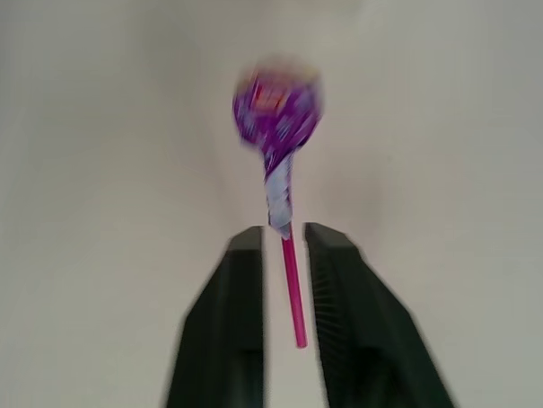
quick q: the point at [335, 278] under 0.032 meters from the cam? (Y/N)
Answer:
N.
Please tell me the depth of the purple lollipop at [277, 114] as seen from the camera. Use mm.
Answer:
Roughly 94 millimeters.
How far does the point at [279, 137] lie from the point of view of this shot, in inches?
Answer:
3.7 inches or so.
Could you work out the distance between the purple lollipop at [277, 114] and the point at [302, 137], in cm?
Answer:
0.9 centimeters
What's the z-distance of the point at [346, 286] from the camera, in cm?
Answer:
I'd say 7.0 centimeters.
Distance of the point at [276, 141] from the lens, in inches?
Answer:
Its depth is about 3.7 inches.
